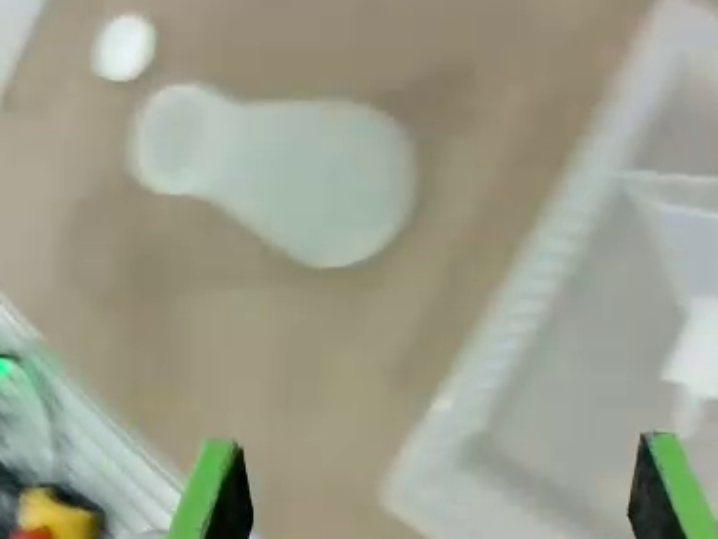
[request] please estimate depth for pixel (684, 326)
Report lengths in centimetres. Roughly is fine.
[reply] 35cm
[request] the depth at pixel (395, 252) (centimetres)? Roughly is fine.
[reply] 43cm
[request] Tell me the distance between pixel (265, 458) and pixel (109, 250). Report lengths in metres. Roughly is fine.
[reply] 0.21m
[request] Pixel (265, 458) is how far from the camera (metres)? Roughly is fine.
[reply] 0.47m
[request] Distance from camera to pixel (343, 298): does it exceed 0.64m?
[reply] No
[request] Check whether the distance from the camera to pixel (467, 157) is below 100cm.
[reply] Yes
